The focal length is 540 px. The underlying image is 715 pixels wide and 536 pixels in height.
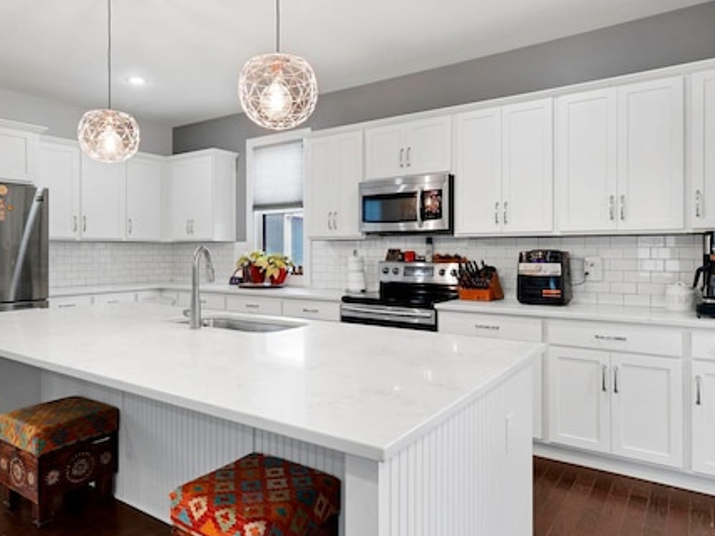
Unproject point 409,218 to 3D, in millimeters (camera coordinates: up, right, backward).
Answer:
(381, 385, -4116)

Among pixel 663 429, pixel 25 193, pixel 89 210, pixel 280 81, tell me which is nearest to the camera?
pixel 280 81

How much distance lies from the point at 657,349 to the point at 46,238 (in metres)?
4.41

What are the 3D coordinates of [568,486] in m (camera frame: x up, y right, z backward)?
(-1.18, 1.13, -3.06)

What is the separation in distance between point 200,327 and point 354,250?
2.47 meters

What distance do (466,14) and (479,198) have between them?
48.1 inches

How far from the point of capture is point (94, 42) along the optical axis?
11.8 ft

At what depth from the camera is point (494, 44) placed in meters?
3.87

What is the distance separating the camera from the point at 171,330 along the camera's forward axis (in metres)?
2.37

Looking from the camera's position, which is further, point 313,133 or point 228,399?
point 313,133

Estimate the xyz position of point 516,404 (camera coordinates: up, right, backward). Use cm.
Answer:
(-46, 53, -189)

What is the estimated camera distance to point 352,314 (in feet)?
13.3

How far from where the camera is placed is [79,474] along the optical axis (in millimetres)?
2393

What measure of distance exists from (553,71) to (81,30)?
128 inches

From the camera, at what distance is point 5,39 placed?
3467 mm

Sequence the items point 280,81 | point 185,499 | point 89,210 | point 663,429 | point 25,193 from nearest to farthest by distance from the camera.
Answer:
point 185,499, point 280,81, point 663,429, point 25,193, point 89,210

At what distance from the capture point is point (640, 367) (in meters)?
3.08

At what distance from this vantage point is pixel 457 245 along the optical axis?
167 inches

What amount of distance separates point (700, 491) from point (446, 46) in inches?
123

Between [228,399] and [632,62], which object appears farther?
[632,62]

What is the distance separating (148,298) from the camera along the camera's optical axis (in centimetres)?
552

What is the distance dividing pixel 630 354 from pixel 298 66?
7.75 feet

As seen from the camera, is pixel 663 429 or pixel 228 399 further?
pixel 663 429
